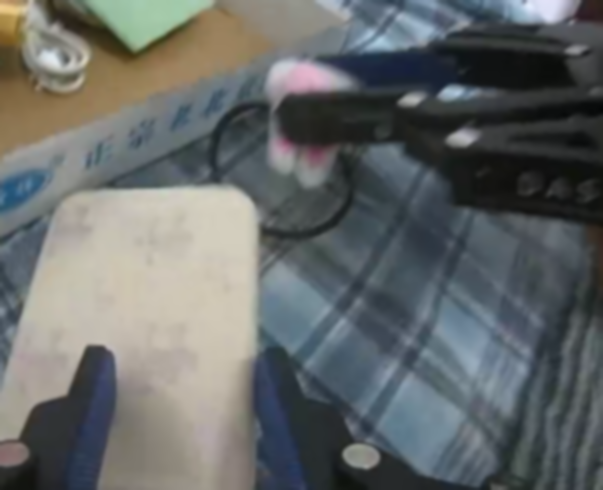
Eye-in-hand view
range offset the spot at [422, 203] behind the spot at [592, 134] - 113 mm.
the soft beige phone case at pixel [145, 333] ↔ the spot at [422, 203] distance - 149 mm.
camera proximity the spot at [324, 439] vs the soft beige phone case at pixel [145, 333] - The spot at [324, 439].
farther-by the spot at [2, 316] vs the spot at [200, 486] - 37 mm.
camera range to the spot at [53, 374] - 108 mm.
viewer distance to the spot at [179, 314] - 123 mm.
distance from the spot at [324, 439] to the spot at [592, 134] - 99 mm.
